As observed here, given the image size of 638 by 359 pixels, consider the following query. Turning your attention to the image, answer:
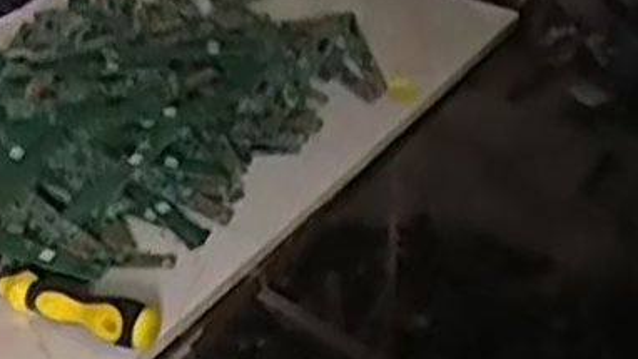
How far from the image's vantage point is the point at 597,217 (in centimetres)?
118.6

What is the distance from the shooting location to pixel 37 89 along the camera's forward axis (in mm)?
662

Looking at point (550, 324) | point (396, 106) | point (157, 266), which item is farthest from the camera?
point (550, 324)

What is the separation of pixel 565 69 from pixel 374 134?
2.288 ft

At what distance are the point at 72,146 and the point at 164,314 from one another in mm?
118

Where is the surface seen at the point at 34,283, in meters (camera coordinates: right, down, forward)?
(-0.133, 0.049, 0.556)

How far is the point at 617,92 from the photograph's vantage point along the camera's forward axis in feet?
4.22

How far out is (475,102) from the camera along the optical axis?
1262mm

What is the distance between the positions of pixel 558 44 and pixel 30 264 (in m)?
0.85

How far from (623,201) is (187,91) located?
0.63 m

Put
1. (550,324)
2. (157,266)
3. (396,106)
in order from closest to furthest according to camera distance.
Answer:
(157,266) → (396,106) → (550,324)

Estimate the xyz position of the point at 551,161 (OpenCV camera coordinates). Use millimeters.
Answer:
(234, -19, 1215)

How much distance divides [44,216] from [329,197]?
15.2 cm

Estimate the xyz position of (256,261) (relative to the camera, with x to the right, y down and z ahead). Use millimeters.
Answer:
(-32, 42, 612)

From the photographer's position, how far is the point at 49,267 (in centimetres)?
57.3

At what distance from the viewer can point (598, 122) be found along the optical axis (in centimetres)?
120.2

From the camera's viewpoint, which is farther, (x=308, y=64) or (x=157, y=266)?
(x=308, y=64)

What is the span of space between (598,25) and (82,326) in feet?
3.07

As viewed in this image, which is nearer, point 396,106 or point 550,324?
point 396,106

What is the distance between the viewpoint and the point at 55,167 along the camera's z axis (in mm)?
628

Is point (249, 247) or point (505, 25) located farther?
point (505, 25)

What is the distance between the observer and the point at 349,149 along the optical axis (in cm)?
66.7

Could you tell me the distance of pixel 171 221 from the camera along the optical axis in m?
0.61
